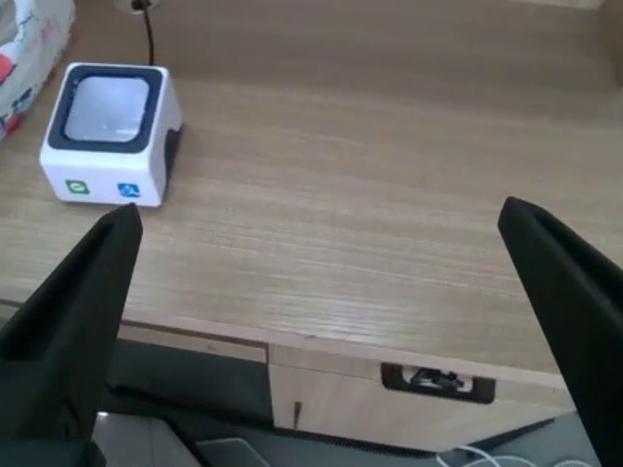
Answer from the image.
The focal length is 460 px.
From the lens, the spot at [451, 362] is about 37.3 centimeters away.
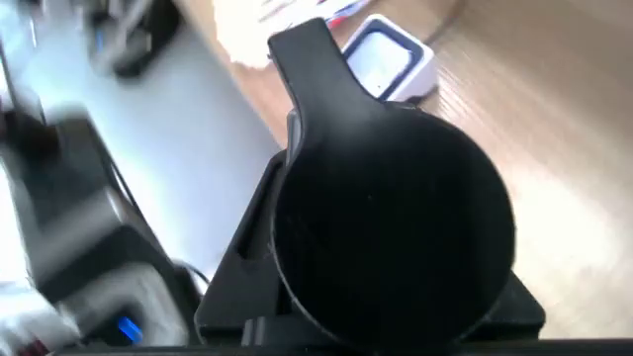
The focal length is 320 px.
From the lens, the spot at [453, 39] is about 40.9 centimeters away.
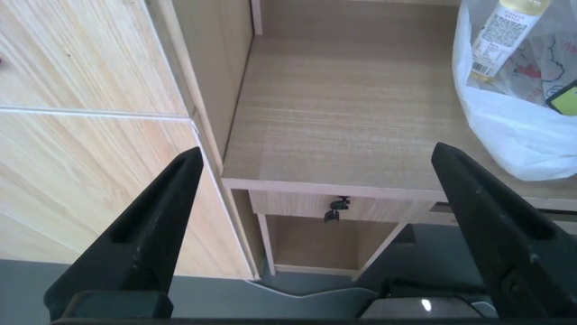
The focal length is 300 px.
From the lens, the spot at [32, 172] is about 41.9 centimeters away.
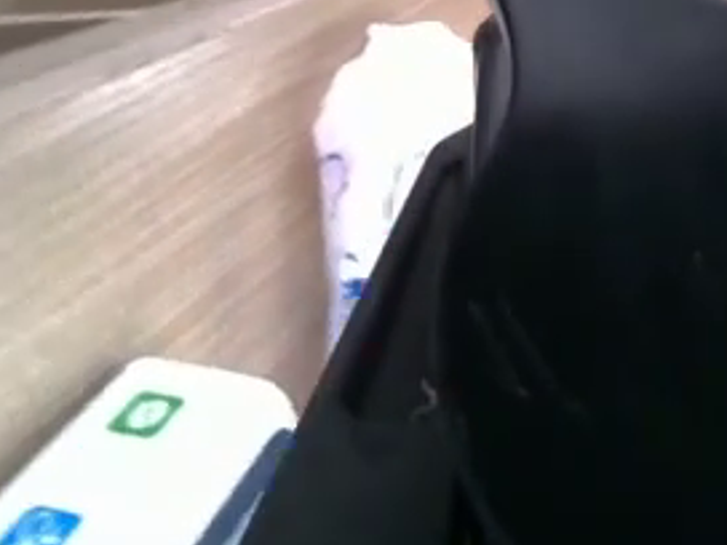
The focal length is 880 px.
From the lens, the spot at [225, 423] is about 27.4 centimeters away.
